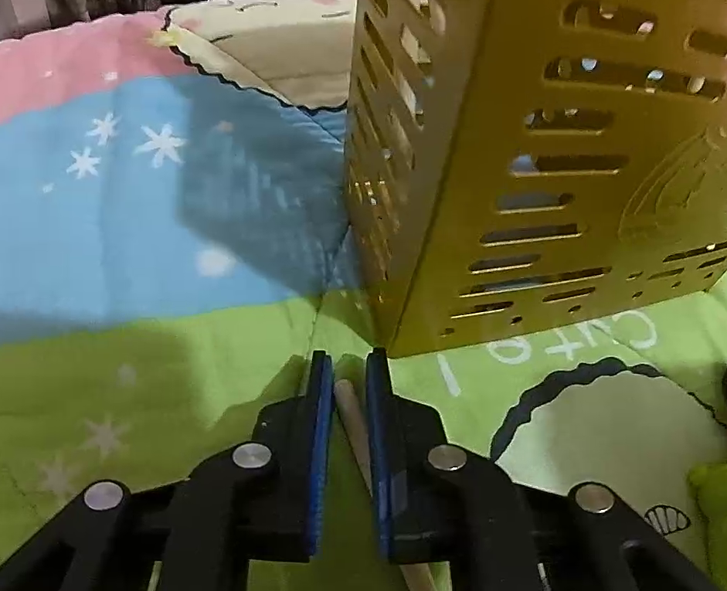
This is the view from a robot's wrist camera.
**Question:** How far is the yellow utensil holder at (565, 128) from where the picture was taken?
(a) 6 inches (b) 3 inches
**Answer:** b

**Question:** Out of the cartoon-print quilt at (39, 221) and pixel (359, 45), which is closer in?
(a) the cartoon-print quilt at (39, 221) (b) pixel (359, 45)
**Answer:** b

**Question:** Depth to pixel (490, 151), please.
(a) 1 inch (b) 3 inches (c) 6 inches (d) 2 inches
**Answer:** b

**Question:** the depth at pixel (666, 468)?
(a) 3 inches (b) 11 inches (c) 5 inches (d) 7 inches
**Answer:** c

**Question:** What's the distance to pixel (351, 463) from the camera position?
(a) 5 inches (b) 10 inches
**Answer:** a

**Question:** Guess how far pixel (715, 345) is from the lens.
(a) 22 inches (b) 6 inches (c) 11 inches
**Answer:** b

**Question:** which one closer to camera, pixel (80, 502) or pixel (372, 111)?
(a) pixel (80, 502) (b) pixel (372, 111)
**Answer:** a

